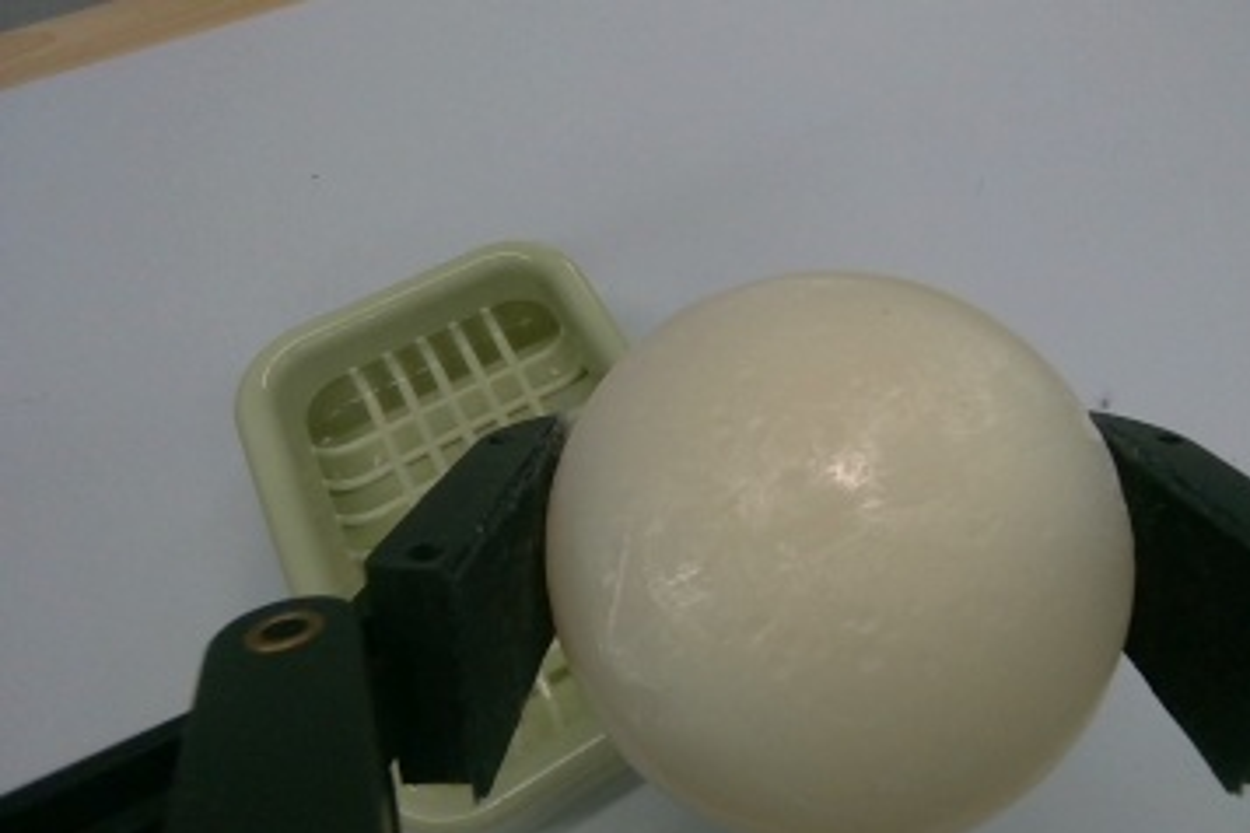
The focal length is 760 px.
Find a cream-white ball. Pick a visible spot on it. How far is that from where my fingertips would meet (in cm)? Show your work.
Where the fingertips would meet: pixel (807, 470), depth ≈ 11.4 cm
Cream-white ball: pixel (842, 547), depth ≈ 7.1 cm
Forward = object depth - fingertip depth = 7.1 - 11.4 = -4.3 cm
Right of the fingertips ≈ 0.0 cm
Down from the fingertips ≈ 0.4 cm
Total distance = sqrt(forward^2 + right^2 + down^2) = sqrt((-4.3)^2 + 0.0^2 + 0.4^2) = 4.3 cm
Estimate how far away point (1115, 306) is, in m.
0.223
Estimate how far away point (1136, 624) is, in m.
0.086
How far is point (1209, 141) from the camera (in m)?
0.254
